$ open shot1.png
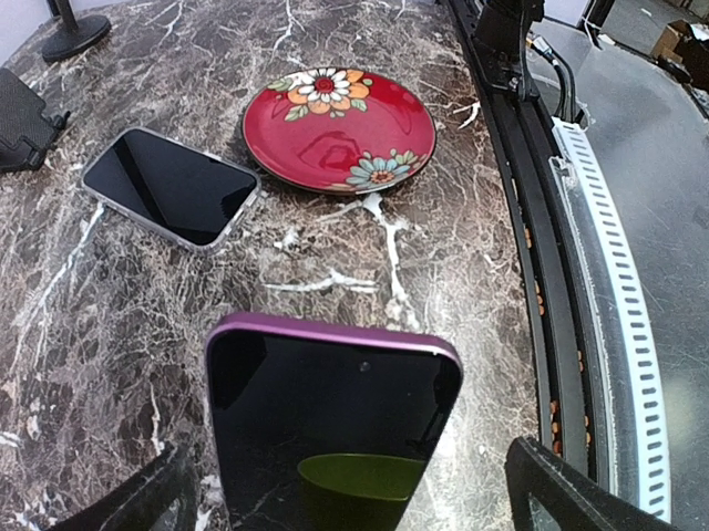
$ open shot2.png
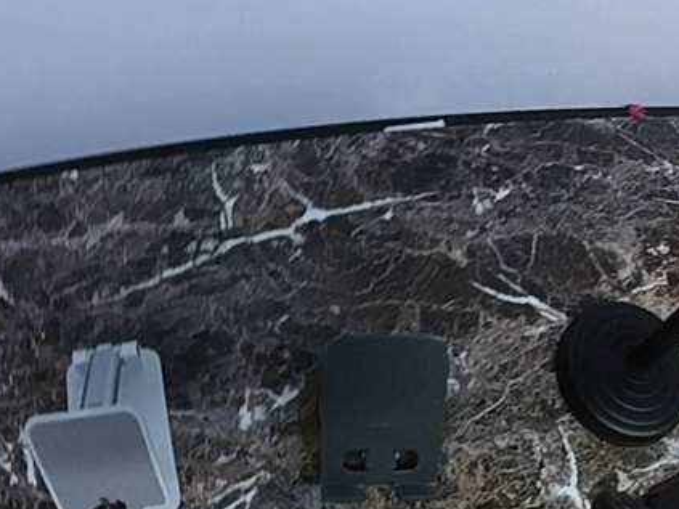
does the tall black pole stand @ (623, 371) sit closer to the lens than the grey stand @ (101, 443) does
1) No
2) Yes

1

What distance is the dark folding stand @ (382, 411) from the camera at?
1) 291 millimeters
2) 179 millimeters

1

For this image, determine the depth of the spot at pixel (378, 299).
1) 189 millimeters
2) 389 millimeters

2

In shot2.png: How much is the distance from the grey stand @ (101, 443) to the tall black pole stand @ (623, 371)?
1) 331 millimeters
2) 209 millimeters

1

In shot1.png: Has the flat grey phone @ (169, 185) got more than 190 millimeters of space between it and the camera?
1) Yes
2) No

1

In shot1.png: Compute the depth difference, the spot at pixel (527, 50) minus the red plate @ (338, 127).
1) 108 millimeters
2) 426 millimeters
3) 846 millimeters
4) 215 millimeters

1

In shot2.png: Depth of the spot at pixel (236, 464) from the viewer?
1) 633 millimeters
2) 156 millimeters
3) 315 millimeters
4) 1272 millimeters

3

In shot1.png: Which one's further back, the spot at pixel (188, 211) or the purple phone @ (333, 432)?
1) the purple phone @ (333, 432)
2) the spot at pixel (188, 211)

2

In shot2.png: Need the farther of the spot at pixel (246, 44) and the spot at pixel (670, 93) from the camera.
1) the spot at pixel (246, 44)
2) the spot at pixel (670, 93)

2

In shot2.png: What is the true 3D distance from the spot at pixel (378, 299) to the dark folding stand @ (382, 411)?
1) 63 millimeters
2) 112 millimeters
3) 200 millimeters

2

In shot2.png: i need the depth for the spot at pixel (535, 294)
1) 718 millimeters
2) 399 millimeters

2

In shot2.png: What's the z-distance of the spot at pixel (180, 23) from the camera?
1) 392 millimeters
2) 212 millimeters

1

